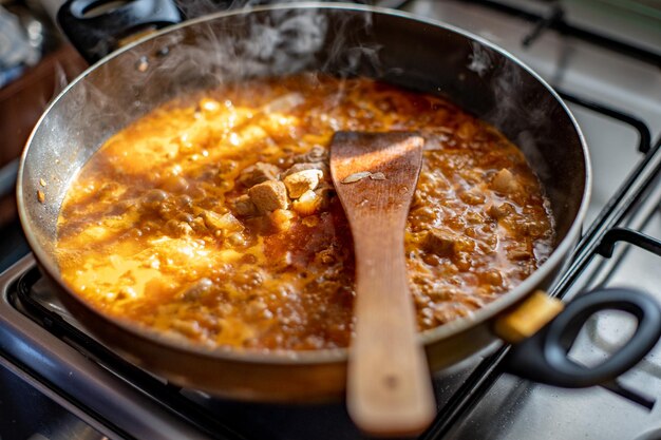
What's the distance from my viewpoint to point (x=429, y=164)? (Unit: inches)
25.1in
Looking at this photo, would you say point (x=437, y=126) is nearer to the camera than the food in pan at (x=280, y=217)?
no
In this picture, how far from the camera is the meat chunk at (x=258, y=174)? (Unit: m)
0.611m
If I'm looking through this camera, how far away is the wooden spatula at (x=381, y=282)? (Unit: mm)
480mm
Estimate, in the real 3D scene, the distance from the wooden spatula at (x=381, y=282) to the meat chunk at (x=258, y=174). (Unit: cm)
15.9cm
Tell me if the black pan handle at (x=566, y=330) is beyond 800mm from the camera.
no
